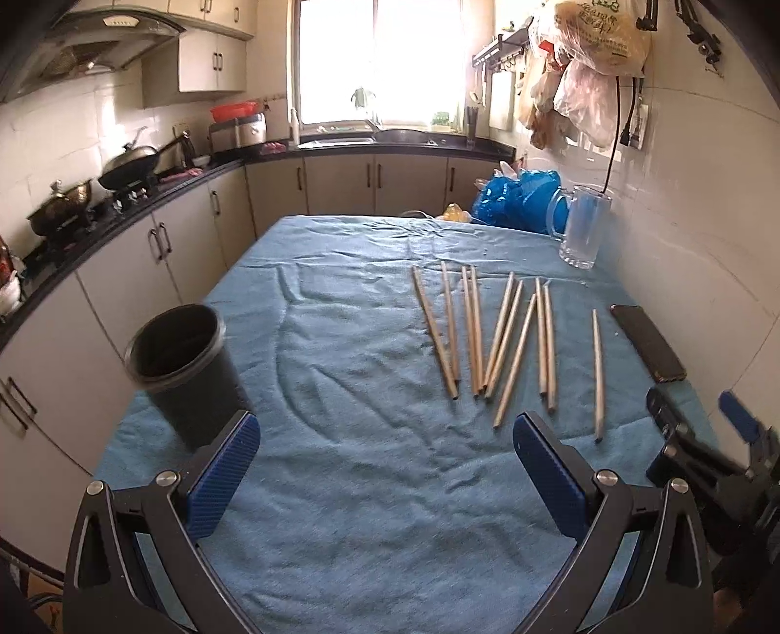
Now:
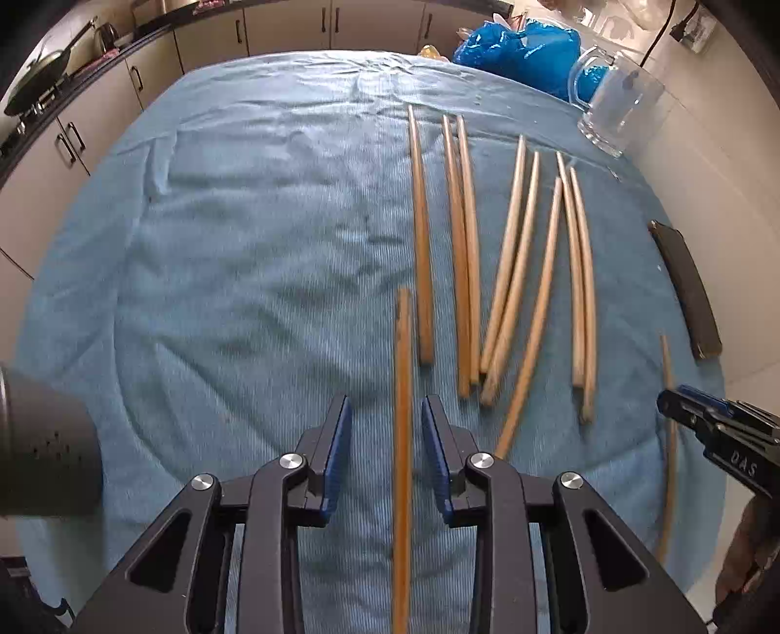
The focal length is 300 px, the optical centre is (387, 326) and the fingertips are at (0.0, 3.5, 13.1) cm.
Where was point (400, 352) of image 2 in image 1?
[445, 378]
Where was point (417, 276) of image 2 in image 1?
[450, 348]
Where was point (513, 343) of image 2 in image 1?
[501, 374]
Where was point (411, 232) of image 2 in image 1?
[446, 330]
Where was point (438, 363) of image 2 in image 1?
[462, 382]
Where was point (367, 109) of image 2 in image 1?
[417, 264]
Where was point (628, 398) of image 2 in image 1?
[586, 403]
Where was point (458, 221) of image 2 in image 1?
[470, 323]
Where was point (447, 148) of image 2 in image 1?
[464, 287]
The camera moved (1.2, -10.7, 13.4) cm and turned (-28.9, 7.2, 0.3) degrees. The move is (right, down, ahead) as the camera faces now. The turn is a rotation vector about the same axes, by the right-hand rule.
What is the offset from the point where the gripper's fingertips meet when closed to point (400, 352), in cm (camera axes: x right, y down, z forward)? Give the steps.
In image 1: (445, 378)
Lens distortion: small
Corrected for the turn = (445, 378) rotated by (28.9, -7.2, -0.3) degrees = (407, 222)
Disparity in y = 222 - 352 = -130 px
Pixels from centre = 222 - 326 = -104 px
Depth = (focal length · move down - pixels from centre · move ahead) / disparity = (300 · (-10.7) - (-104) · 13.4) / (-130) = (-3210 - (-1393.6)) / (-130) = -1816.4 / (-130) = 14.0 cm
Right of the camera = (x - centre x) · depth / focal length = (400 - 387) · 14.0 / 300 = 0.6 cm
Down from the camera = (y - centre y) · depth / focal length = (352 - 326) · 14.0 / 300 = 1.2 cm
Offset = (right, down, depth) - fingertips = (0.6, 1.2, 14.0) - (0.0, 3.5, 13.1) = (0.6, -2.3, 0.9) cm
If I closed now, would that point be between the fingertips? no
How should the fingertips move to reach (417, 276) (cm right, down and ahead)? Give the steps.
In image 1: (450, 348)
Lens distortion: small
Corrected for the turn = (450, 348) rotated by (28.9, -7.2, -0.3) degrees = (415, 189)
Disparity in y = 189 - 276 = -87 px
Pixels from centre = 189 - 326 = -137 px
Depth = (focal length · move down - pixels from centre · move ahead) / disparity = (300 · (-10.7) - (-137) · 13.4) / (-87) = (-3210 - (-1835.8)) / (-87) = -1374.2 / (-87) = 15.8 cm
Right of the camera = (x - centre x) · depth / focal length = (417 - 387) · 15.8 / 300 = 1.6 cm
Down from the camera = (y - centre y) · depth / focal length = (276 - 326) · 15.8 / 300 = -2.6 cm
Offset = (right, down, depth) - fingertips = (1.6, -2.6, 15.8) - (0.0, 3.5, 13.1) = (1.6, -6.1, 2.7) cm
If I closed now, would that point be between the fingertips? no
